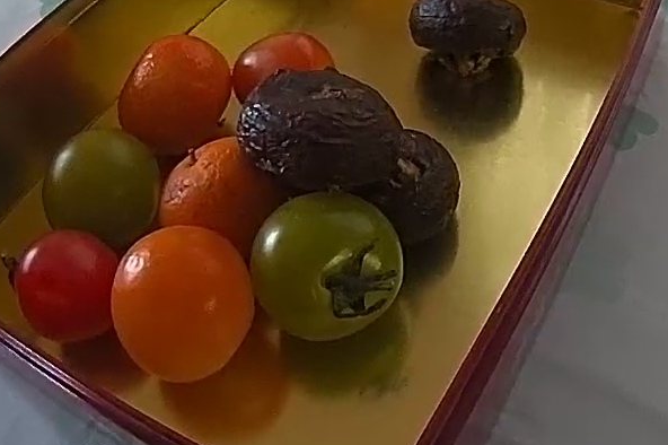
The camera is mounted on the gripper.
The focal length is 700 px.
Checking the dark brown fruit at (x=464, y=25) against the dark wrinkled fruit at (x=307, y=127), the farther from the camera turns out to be the dark brown fruit.
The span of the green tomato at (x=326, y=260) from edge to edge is 3.6 centimetres.
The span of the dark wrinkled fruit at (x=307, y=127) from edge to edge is 4.1 centimetres.
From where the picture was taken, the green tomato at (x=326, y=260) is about 15.7 centimetres away.
